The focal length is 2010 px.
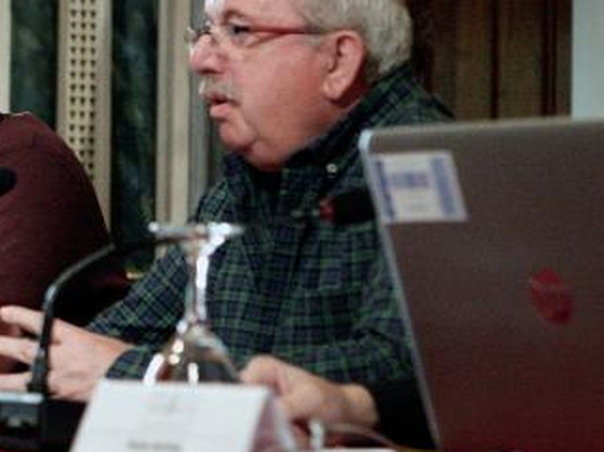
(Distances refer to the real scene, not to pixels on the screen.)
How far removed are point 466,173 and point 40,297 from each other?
2.16 meters

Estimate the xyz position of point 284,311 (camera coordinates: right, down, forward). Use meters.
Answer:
(-0.03, 0.13, 3.15)

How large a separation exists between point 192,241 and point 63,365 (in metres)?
0.90

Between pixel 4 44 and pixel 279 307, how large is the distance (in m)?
2.56

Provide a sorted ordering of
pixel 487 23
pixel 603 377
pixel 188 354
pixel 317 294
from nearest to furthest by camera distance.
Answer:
pixel 603 377
pixel 188 354
pixel 317 294
pixel 487 23

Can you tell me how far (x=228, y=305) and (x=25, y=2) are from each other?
8.31 ft

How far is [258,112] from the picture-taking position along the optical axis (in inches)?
130

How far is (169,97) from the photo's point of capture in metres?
5.67

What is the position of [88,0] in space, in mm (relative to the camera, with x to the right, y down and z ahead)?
(-597, -628, 5598)

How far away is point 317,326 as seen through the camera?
309 centimetres

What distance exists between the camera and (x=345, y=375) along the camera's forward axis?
108 inches

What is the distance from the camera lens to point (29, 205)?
384 cm

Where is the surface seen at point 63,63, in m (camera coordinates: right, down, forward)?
(-0.66, -0.45, 5.58)

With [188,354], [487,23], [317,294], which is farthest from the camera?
[487,23]

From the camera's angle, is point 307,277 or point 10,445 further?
point 307,277

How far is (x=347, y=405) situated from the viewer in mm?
2455

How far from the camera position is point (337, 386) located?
2.49m

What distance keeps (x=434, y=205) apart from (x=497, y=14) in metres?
4.68

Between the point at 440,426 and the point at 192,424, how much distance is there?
0.29 m

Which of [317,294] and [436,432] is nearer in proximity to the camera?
[436,432]

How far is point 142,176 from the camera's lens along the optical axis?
563 centimetres

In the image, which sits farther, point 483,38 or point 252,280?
point 483,38

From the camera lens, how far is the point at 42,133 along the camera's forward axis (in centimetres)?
406
